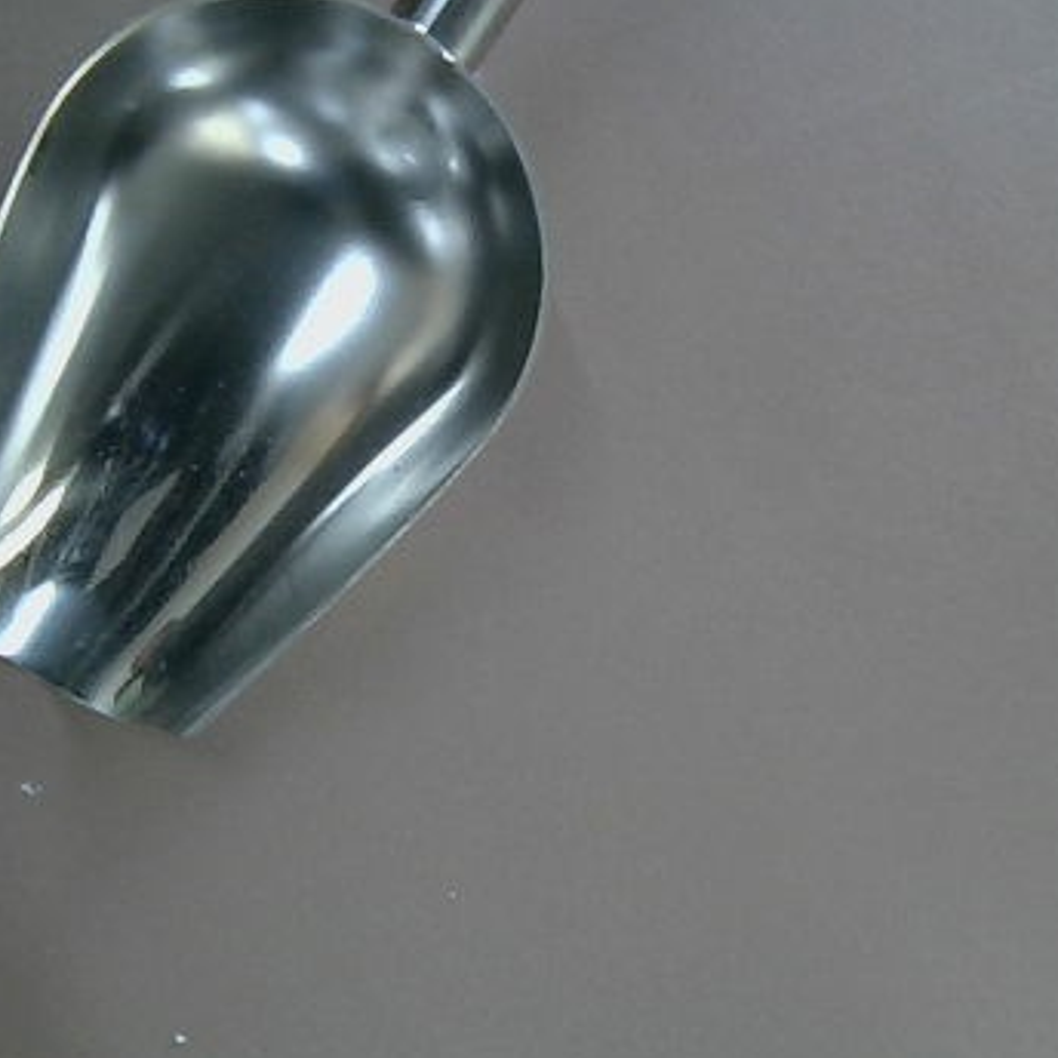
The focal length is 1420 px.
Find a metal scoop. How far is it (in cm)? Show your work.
Location: (219, 355)
Edges: (34, 135), (539, 313)
Size in pixels = sqrt((539 - 34)**2 + (313 - 135)**2) = 535 px
Physical size ~ 9.5 cm
Depth = focal length * physical size / size in pixels = 1420 * 9.5 / 535 = 25.2 cm
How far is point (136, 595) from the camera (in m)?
0.278
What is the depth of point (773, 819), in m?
0.319
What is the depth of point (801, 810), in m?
0.320
